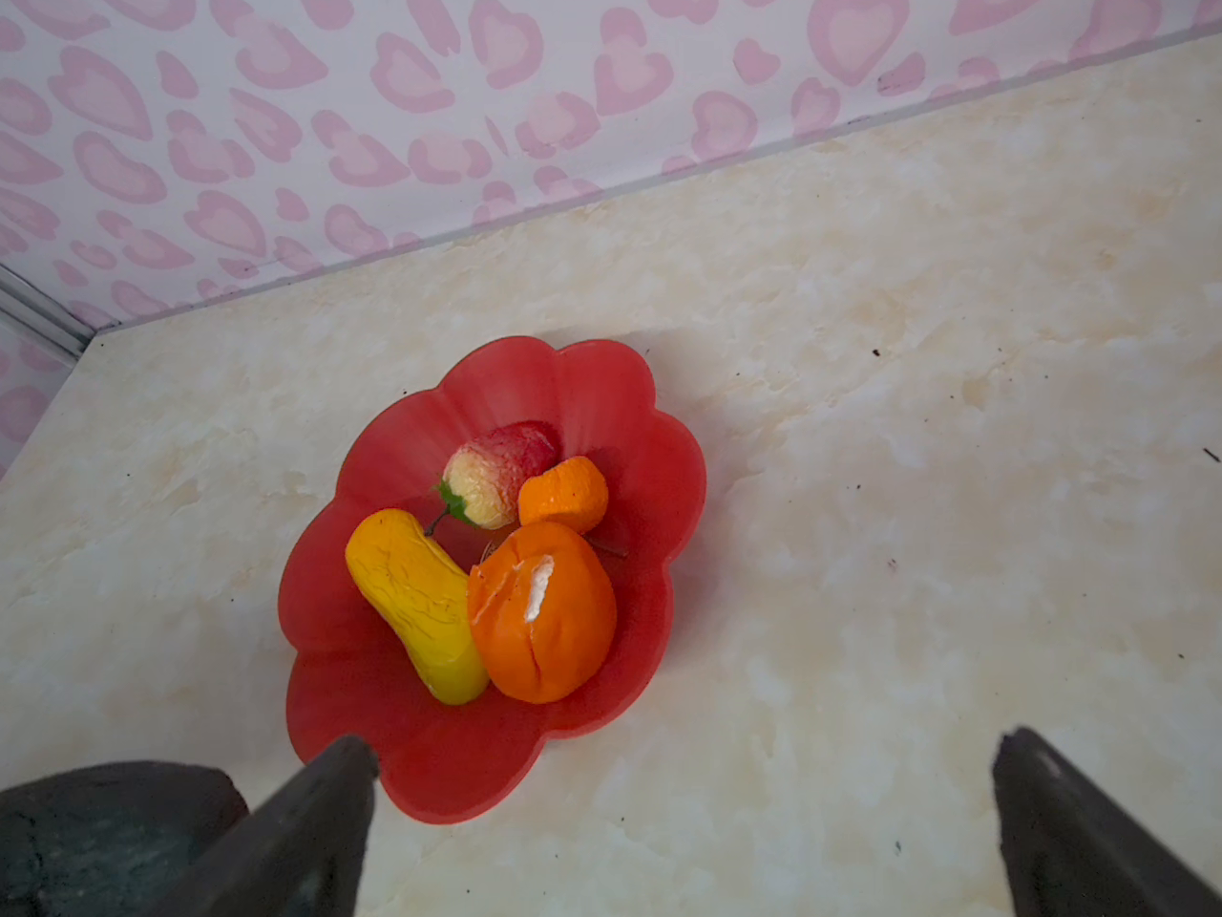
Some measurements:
What's the small orange at (x=540, y=593)'s width?
Options: 0.29 m | 0.60 m | 0.14 m | 0.07 m
Answer:
0.07 m
For the fruit bowl and the strawberry, whose distance to the camera is larger?
Options: the fruit bowl | the strawberry
Answer:
the strawberry
The small orange at (x=540, y=593) is how far from the camera?
Options: 0.30 m | 0.14 m | 0.62 m
Answer:
0.30 m
